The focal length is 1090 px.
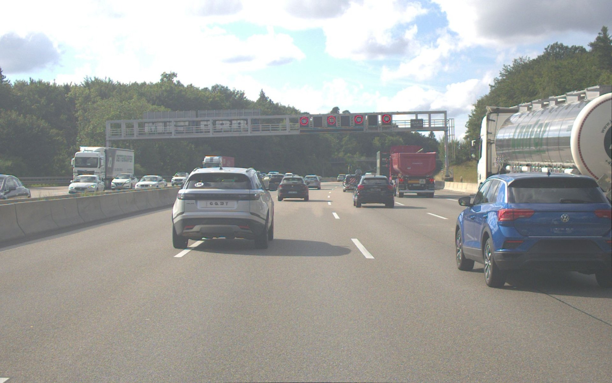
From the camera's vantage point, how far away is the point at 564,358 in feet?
29.9

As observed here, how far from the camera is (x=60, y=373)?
27.3 ft

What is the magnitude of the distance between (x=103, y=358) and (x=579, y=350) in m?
4.06

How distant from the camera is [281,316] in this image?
463 inches

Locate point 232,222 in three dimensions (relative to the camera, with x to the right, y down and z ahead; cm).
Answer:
(-131, 63, 1991)

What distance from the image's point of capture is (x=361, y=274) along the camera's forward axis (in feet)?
54.5

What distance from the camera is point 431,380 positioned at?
810 centimetres

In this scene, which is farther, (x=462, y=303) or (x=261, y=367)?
(x=462, y=303)

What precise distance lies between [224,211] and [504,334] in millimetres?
10129

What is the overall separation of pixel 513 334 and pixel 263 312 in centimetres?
285

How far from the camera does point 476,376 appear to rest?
825 cm

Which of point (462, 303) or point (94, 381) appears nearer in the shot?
point (94, 381)

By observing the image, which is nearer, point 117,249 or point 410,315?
point 410,315

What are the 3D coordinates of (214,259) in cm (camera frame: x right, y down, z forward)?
(-157, 126, 1916)

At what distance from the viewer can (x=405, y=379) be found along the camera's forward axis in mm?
8158

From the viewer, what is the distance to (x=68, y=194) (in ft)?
116

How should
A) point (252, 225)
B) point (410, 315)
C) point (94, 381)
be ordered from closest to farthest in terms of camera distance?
point (94, 381), point (410, 315), point (252, 225)

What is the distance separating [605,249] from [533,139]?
18929 millimetres

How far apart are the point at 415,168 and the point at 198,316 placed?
60.7 meters

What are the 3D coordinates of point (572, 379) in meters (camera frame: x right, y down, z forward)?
(1.99, 1.42, 8.10)

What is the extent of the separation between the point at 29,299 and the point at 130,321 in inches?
97.7

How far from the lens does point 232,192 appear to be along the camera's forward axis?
65.4ft

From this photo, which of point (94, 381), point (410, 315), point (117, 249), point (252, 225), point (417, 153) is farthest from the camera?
point (417, 153)
